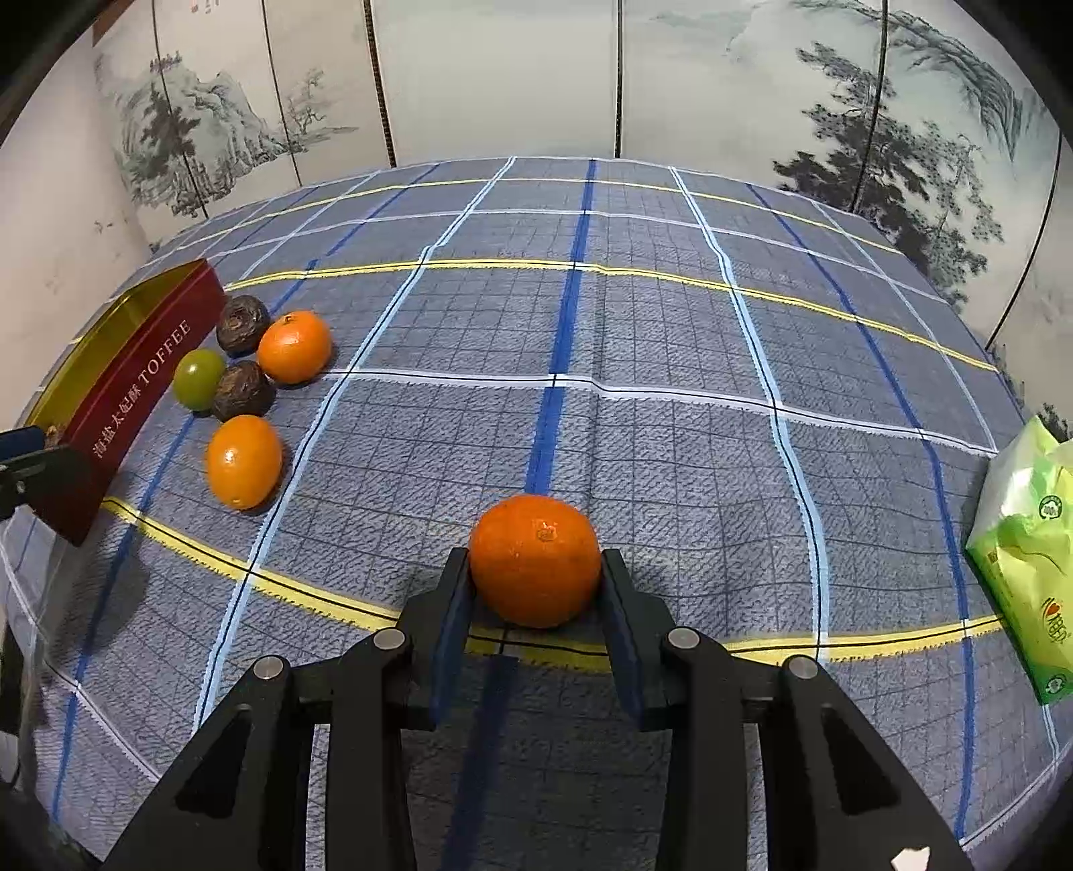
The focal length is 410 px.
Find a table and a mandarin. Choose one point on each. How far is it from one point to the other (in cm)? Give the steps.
Table: at (671, 436), depth ≈ 15.8 cm
Mandarin: at (535, 560), depth ≈ 10.1 cm
Gap in the image plane ≈ 6.4 cm
Depth gap = 15.8 - 10.1 = 5.7 cm
Distance = sqrt(gap in the image plane^2 + depth gap^2) = sqrt(6.4^2 + 5.7^2) = 8.6 cm
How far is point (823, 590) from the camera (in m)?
0.114
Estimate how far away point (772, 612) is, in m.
0.113
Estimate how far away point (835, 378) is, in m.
0.178
